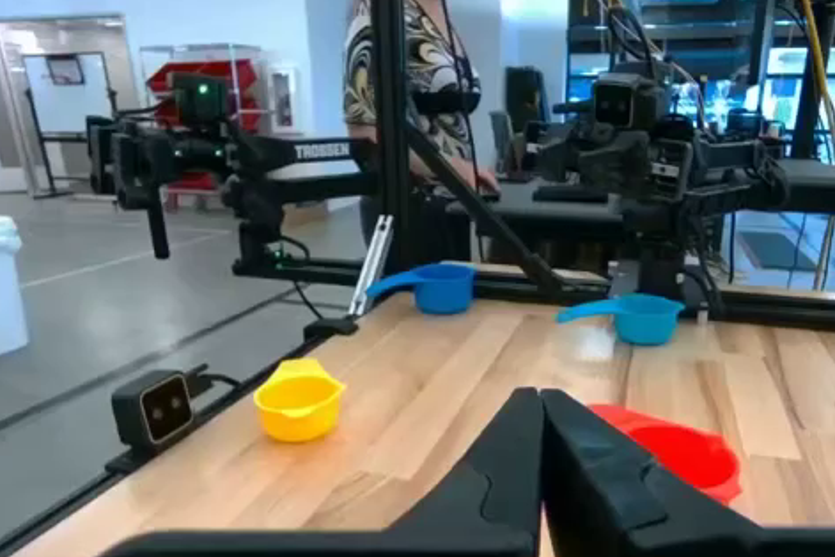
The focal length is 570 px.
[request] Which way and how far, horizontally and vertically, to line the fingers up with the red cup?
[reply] 12.4cm right, then 16.7cm down.
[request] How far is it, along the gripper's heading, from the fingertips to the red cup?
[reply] 22.9cm.
